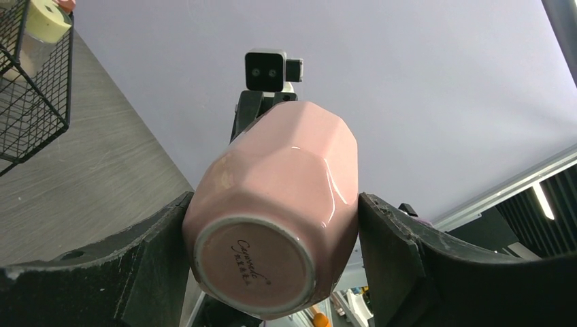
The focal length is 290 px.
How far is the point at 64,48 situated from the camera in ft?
1.35

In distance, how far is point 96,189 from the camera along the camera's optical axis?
465mm

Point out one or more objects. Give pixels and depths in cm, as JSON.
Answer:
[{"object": "bright strip light", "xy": [543, 200], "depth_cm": 288.5}]

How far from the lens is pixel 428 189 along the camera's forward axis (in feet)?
2.54

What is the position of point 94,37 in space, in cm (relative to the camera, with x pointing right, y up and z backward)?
(-45.9, 29.8, -68.6)

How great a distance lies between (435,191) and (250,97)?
662mm

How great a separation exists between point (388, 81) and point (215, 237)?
2.284ft

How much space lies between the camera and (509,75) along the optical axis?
700mm

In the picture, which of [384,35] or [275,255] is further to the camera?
[384,35]

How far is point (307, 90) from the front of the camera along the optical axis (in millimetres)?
711

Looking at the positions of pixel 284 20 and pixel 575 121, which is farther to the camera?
pixel 575 121

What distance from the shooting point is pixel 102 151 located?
0.52m

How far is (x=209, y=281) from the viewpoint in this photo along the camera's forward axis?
4.48 inches

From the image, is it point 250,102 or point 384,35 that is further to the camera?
point 384,35

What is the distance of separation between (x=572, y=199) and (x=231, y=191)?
367.6 centimetres

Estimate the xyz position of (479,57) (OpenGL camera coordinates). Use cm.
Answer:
(45.2, 25.2, -68.9)

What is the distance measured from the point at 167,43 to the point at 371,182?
60.8 centimetres

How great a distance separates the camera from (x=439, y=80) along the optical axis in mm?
705
